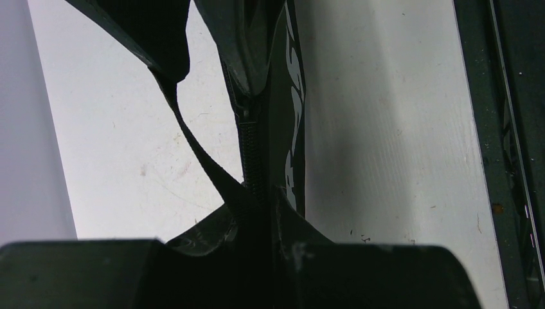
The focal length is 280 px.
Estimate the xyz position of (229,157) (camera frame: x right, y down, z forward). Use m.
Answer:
(-0.054, -0.001, 0.361)

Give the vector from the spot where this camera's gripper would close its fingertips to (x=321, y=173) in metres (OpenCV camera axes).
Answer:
(0.059, 0.000, 0.153)

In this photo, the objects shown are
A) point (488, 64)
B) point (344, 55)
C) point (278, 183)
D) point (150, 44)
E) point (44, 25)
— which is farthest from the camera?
point (44, 25)

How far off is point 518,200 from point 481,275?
0.238 feet

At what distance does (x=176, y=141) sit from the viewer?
0.404 m

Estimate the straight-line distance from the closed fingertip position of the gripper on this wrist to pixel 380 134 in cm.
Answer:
16.8

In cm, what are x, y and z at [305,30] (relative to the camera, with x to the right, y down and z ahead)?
(3.7, -13.4, 29.2)

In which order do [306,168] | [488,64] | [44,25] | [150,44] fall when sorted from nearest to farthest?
[150,44] → [488,64] → [306,168] → [44,25]

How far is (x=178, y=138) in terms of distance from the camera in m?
0.401

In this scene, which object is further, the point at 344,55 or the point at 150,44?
the point at 344,55

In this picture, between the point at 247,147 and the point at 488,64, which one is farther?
the point at 488,64

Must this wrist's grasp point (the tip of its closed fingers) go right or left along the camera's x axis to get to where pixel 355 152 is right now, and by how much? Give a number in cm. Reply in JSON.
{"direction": "right", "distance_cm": 9.1}

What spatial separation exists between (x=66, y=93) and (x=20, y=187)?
20.5 centimetres

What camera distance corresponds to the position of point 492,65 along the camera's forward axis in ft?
0.735

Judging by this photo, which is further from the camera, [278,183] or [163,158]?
[163,158]

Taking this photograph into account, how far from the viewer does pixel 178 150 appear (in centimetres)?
40.4

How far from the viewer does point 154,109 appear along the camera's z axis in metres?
0.420

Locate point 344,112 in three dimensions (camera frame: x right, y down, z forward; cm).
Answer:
(7.5, -4.6, 28.3)

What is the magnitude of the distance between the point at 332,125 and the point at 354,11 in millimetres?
111

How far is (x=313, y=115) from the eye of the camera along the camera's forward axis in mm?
299

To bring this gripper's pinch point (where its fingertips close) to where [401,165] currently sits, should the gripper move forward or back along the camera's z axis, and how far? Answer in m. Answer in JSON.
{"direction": "forward", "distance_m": 0.113}

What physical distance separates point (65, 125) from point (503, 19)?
686mm

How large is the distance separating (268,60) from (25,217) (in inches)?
25.83

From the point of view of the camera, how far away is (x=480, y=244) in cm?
23.9

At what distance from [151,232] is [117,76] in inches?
10.25

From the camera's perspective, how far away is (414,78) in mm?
249

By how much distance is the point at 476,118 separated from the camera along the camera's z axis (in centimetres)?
23.2
